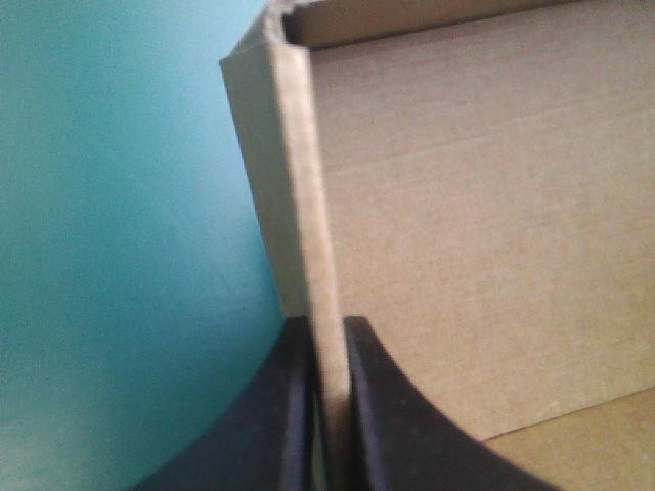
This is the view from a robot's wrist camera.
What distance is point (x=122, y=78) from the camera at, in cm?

It's roughly 29.8cm from the lens.

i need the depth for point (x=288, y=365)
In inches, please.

Roughly 3.6in.

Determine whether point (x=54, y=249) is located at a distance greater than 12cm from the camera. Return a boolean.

True

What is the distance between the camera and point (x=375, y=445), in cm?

Looks like 6.8cm.

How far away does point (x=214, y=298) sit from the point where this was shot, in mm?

Somewhere near 277mm.

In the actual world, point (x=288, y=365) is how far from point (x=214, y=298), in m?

It comes to 0.193m.

